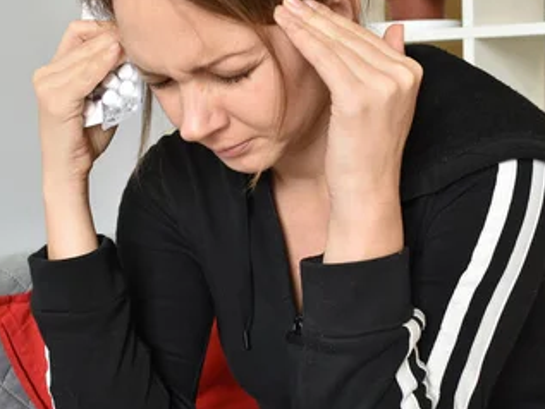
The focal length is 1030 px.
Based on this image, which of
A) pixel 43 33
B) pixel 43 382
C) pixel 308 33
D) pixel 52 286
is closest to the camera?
pixel 308 33

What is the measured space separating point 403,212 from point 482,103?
136 millimetres

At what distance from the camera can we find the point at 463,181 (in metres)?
1.02

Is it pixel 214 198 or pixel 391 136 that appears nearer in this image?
pixel 391 136

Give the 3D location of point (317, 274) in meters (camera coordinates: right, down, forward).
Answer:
(0.04, 0.06, 0.96)

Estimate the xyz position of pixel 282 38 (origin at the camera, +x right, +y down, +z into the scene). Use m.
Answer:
(0.01, -0.16, 0.98)

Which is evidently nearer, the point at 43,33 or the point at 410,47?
the point at 410,47

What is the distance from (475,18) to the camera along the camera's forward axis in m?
1.95

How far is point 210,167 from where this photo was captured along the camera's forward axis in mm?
1249

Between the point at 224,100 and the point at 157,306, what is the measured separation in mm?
361

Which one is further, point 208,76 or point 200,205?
point 200,205

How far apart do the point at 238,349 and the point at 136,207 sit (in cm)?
22

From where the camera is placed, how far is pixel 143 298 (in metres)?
1.25

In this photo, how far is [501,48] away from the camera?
2028 millimetres

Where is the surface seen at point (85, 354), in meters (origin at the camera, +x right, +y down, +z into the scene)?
(-0.21, 0.17, 1.15)

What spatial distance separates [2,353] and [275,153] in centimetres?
65

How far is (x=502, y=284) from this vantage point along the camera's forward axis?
0.99m

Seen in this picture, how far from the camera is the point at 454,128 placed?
40.8 inches

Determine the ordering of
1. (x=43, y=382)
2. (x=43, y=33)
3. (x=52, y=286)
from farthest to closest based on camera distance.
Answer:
(x=43, y=33), (x=43, y=382), (x=52, y=286)

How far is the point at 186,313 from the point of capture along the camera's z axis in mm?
1268

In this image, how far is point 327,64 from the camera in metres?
0.95

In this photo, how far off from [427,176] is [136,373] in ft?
1.33

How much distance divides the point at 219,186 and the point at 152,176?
10 cm
